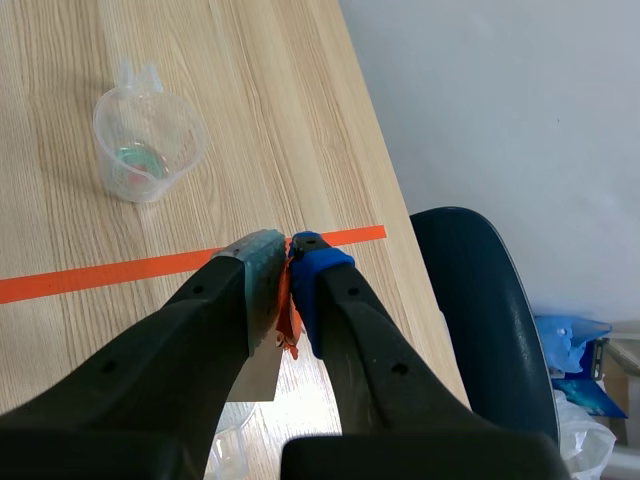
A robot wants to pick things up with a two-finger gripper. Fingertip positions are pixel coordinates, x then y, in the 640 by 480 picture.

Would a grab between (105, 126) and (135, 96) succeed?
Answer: No

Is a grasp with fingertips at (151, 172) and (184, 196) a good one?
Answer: Yes

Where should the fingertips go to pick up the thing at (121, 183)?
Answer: [[81, 115], [125, 133]]

